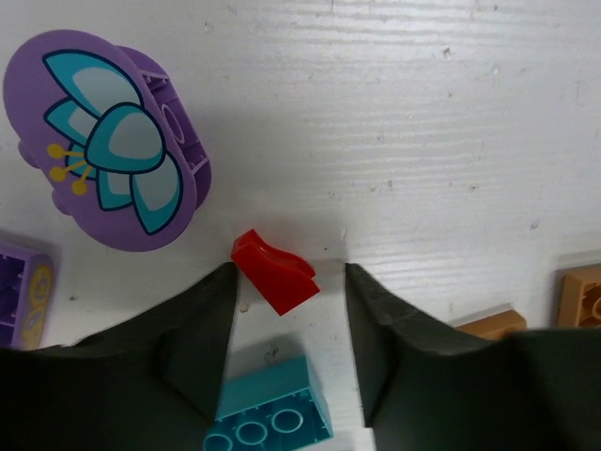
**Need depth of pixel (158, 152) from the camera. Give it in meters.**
Around 0.104 meters.

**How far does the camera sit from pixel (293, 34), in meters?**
Depth: 0.124 meters.

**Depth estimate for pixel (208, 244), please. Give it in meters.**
Estimated at 0.147 meters.

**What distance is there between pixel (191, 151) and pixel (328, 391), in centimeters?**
I'd say 12.7 centimeters.

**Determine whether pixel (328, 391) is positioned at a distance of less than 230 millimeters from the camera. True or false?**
true

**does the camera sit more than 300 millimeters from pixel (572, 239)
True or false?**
false

